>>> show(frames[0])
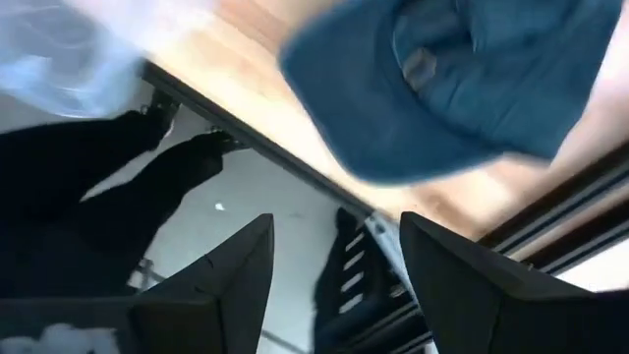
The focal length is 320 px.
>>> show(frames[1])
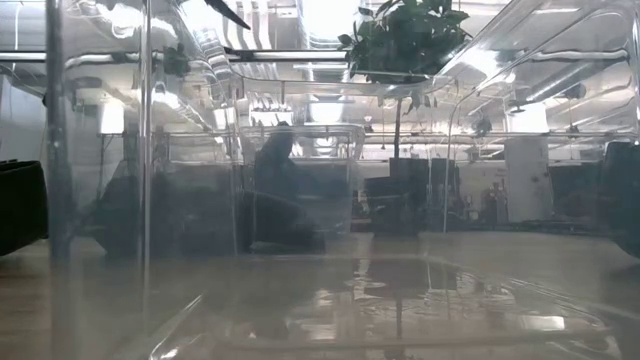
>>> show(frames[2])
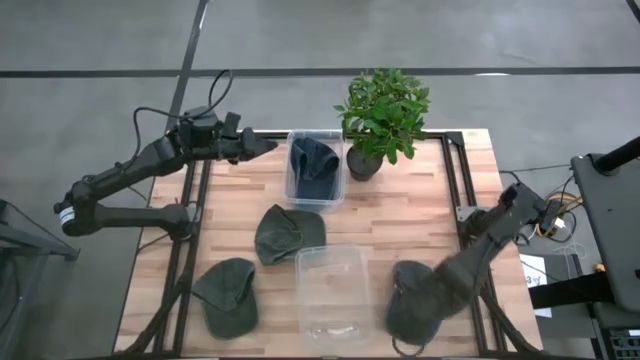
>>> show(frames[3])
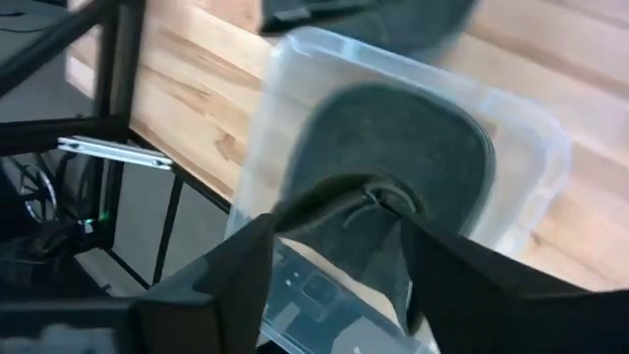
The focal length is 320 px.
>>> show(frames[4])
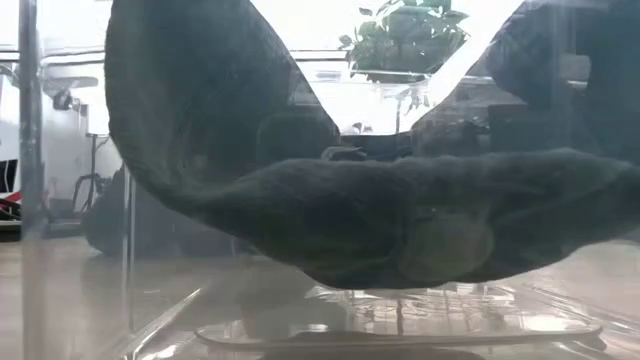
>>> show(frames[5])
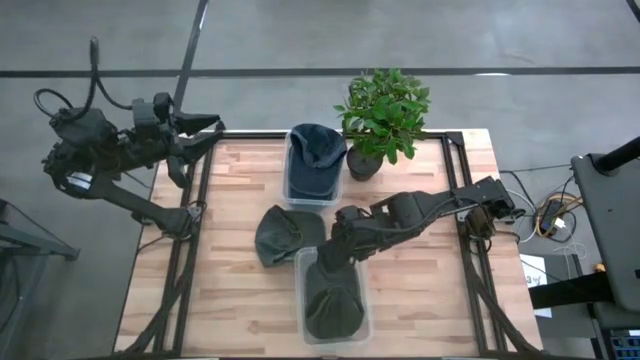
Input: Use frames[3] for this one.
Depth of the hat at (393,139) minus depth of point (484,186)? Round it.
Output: Roughly 5 cm.
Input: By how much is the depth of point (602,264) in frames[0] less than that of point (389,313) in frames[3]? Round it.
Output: 8 cm.
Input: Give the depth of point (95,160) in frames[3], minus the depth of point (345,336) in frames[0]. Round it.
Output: 12 cm.
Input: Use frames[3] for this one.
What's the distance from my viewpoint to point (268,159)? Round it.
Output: Roughly 26 cm.
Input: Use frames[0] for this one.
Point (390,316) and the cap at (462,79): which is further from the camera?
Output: Point (390,316).
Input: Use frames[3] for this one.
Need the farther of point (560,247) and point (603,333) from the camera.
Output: Point (560,247).
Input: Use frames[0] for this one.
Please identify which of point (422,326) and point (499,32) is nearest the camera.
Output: Point (499,32).
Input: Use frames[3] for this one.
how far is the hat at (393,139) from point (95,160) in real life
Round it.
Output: Roughly 56 cm.
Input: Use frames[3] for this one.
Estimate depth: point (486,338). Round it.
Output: Roughly 7 cm.
